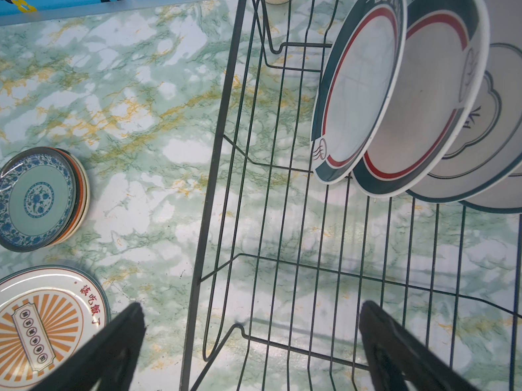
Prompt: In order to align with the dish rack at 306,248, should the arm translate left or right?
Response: right

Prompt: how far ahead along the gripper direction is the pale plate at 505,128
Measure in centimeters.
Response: about 11.1 centimeters

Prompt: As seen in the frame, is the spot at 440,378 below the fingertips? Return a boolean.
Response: true

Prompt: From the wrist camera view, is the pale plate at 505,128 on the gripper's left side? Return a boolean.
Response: false

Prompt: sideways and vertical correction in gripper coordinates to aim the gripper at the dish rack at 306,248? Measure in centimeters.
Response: right 8.3 centimeters and down 11.9 centimeters

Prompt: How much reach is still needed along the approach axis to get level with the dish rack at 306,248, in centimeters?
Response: about 18.0 centimeters

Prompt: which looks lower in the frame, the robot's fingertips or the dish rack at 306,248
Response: the robot's fingertips

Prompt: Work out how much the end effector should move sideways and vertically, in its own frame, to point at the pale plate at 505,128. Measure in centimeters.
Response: right 19.8 centimeters and up 5.0 centimeters

